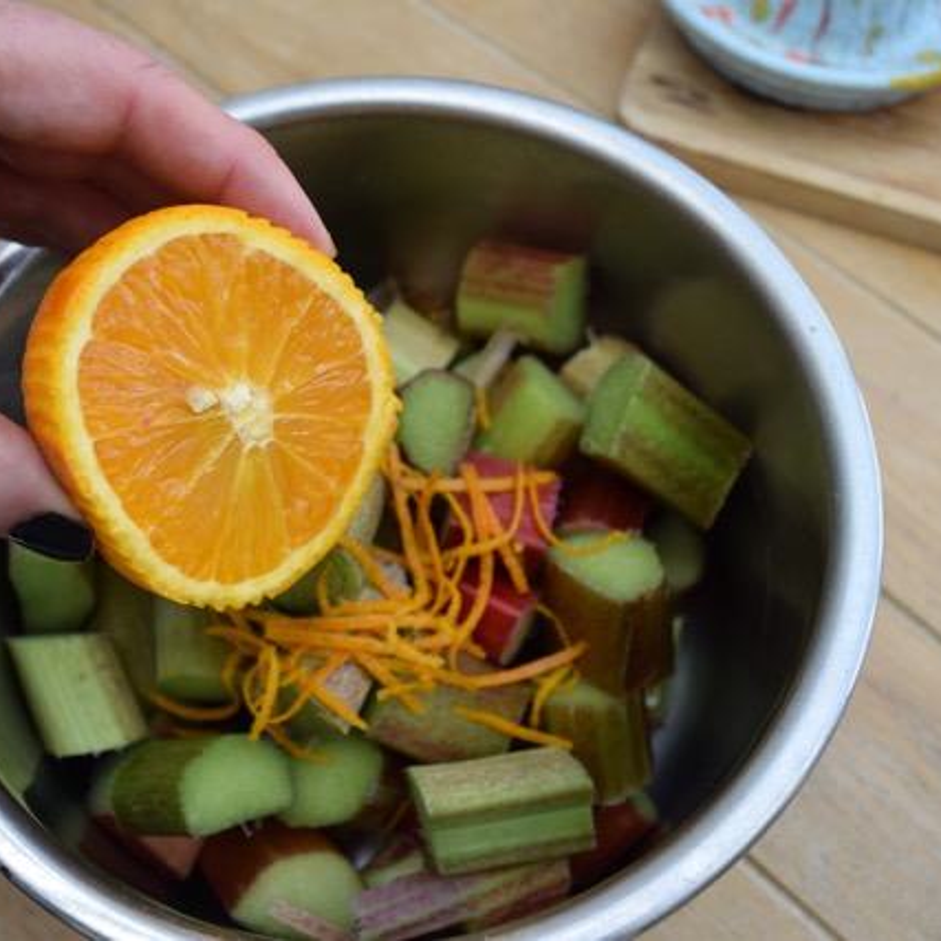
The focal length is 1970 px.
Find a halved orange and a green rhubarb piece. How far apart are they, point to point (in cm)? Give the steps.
Halved orange: pixel (208, 399), depth ≈ 38.0 cm
Green rhubarb piece: pixel (503, 809), depth ≈ 40.7 cm
Difference in the image plane ≈ 10.3 cm
Depth difference = 40.7 - 38.0 = 2.7 cm
Total distance = √(difference in the image plane² + depth difference²) = √(10.3² + 2.7²) = 10.6 cm
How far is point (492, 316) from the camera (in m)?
0.467
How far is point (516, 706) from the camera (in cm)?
42.9
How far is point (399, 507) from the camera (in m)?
0.430
